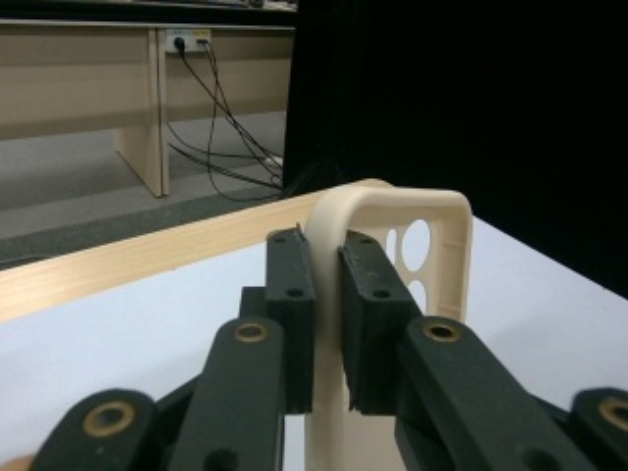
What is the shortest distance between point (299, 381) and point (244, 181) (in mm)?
1981

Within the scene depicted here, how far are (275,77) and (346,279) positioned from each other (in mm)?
1848

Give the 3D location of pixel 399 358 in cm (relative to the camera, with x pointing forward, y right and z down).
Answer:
(7.7, 1.5, 2.2)

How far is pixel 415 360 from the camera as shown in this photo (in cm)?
6.8

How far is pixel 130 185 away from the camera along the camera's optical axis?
185.9 cm

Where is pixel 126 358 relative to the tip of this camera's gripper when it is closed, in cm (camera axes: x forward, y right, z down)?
(20.2, -14.5, 8.6)

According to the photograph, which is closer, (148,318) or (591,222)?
(148,318)

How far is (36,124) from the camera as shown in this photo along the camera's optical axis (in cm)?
139.4

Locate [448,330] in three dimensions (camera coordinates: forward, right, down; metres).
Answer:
(0.073, 0.022, 0.016)

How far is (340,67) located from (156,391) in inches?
49.40

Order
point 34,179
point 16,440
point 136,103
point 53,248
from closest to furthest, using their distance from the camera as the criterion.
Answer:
1. point 16,440
2. point 53,248
3. point 136,103
4. point 34,179

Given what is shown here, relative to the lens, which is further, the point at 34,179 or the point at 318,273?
the point at 34,179

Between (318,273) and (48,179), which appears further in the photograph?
(48,179)

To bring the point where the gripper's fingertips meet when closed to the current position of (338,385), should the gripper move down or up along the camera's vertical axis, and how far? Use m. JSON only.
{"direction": "down", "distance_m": 0.028}

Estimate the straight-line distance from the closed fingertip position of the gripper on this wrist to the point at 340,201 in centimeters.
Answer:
1.8

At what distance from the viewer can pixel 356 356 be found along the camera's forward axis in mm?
83

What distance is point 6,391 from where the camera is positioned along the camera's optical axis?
0.275 m

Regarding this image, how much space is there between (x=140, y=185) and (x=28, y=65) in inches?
26.31

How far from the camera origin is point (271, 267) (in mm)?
91

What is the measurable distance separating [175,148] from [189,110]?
46.9 cm

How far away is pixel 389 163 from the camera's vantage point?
1399 millimetres

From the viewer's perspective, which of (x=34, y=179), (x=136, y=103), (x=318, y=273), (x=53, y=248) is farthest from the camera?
(x=34, y=179)

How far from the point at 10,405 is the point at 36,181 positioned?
183.7 centimetres

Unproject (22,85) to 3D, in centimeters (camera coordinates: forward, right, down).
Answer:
(130.7, -94.5, -48.8)

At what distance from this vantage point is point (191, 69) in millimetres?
1562

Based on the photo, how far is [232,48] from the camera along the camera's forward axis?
162.1 cm

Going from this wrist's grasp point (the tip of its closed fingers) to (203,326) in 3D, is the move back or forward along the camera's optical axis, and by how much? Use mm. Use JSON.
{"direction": "forward", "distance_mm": 243}
